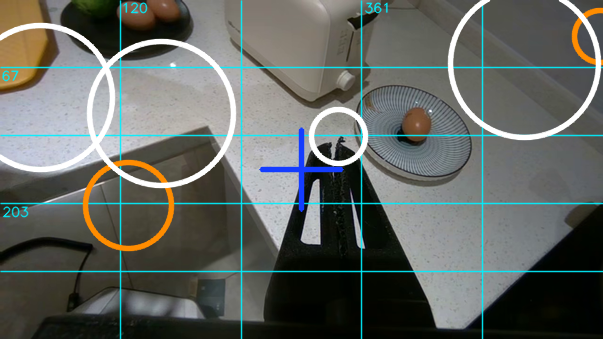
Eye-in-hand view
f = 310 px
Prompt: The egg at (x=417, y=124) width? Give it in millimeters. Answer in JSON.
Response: {"result_mm": 42}

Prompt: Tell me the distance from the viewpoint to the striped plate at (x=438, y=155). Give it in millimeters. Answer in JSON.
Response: {"result_mm": 464}

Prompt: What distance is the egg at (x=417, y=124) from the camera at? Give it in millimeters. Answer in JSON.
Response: {"result_mm": 446}

